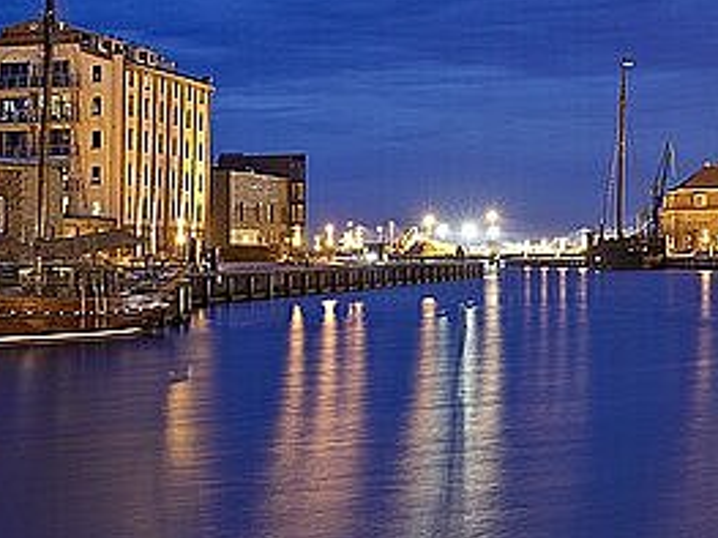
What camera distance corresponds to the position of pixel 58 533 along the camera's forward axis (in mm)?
24227

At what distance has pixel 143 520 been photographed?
25.6 metres

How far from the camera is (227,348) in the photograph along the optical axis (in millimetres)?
64805

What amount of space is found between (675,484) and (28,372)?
26.6 m

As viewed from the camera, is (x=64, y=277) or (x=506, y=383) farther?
(x=64, y=277)

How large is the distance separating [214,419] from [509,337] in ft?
123

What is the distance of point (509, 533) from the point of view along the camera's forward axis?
24883 millimetres

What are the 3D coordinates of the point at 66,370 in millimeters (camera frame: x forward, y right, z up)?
(52824, -9352, -3242)

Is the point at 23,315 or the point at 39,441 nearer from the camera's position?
the point at 39,441

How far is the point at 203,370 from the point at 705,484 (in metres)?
26.4

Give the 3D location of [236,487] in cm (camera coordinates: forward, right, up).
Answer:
(2896, -214, -380)

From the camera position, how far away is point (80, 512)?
26246 mm

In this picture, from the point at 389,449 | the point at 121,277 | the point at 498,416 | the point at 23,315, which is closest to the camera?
the point at 389,449

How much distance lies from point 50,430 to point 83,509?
10.6m

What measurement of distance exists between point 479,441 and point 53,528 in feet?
45.0

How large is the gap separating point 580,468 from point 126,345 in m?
35.5

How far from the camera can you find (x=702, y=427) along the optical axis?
39657mm

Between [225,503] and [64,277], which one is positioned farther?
[64,277]

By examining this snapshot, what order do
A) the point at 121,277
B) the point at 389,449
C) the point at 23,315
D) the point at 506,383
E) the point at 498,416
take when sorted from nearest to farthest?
the point at 389,449
the point at 498,416
the point at 506,383
the point at 23,315
the point at 121,277

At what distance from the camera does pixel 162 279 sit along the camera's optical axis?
77.5 m

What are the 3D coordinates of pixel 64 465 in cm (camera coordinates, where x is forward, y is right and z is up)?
(3140, -560, -374)

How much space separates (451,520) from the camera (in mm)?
26023

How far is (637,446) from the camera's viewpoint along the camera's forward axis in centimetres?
3567
